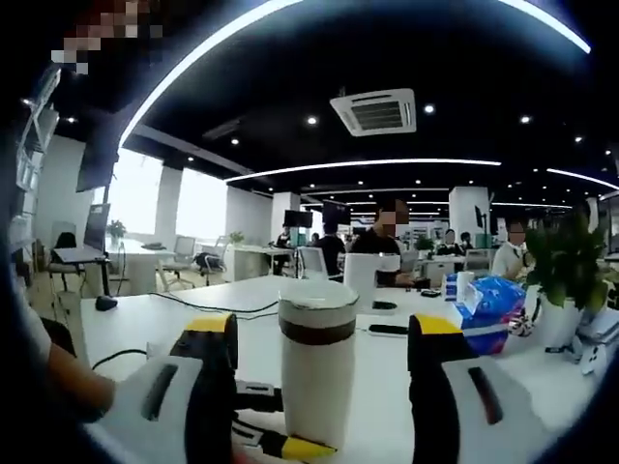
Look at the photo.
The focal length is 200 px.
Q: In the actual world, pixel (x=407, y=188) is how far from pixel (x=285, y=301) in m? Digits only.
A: 6.2
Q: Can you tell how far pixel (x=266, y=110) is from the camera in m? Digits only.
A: 2.8
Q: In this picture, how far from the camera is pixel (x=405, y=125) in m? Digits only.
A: 2.4
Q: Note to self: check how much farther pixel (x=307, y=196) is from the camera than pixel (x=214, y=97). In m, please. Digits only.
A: 3.7
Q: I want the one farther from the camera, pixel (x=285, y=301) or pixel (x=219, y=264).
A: pixel (x=219, y=264)
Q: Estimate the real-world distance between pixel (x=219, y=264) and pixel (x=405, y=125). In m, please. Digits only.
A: 3.4
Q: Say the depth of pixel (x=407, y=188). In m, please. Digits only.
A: 5.6
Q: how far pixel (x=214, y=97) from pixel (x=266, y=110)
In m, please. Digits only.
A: 0.9
